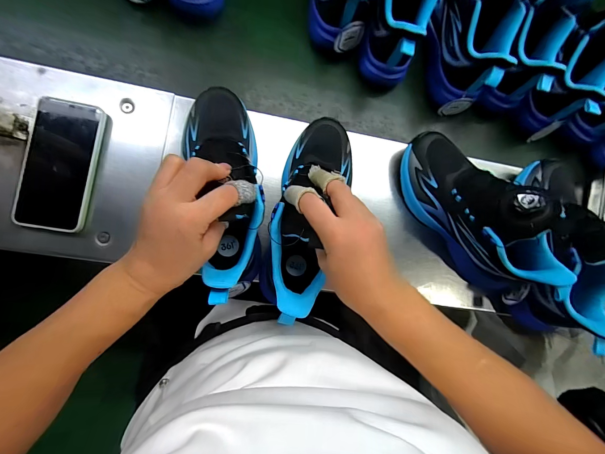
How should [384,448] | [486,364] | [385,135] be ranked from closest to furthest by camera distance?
[384,448], [486,364], [385,135]

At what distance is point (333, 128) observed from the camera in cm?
35.2

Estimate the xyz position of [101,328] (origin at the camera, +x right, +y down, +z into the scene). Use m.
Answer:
(-0.152, 0.077, 0.209)

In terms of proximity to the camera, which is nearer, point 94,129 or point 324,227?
point 324,227

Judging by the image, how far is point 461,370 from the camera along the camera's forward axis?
0.718ft

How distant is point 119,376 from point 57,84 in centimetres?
37.5

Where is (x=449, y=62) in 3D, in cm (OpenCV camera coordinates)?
(21.8, -24.3, 40.8)

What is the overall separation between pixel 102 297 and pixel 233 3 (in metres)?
0.441

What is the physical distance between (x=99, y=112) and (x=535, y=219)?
0.526 m

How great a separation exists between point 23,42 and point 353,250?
530 mm

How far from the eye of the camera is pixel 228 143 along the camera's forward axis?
0.306 metres

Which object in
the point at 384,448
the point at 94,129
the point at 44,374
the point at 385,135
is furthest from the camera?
the point at 385,135

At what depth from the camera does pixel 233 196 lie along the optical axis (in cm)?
24.0

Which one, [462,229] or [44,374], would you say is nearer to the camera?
[44,374]

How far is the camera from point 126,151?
364 millimetres

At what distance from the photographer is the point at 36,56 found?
1.213ft

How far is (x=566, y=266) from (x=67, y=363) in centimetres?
51.3

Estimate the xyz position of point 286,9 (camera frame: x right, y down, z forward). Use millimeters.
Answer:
(-25, -338, 428)

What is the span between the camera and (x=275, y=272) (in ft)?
0.952

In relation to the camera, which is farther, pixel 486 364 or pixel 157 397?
pixel 157 397

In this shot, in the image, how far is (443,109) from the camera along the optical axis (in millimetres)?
439

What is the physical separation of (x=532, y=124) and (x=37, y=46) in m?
0.746

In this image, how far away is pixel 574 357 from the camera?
705 mm
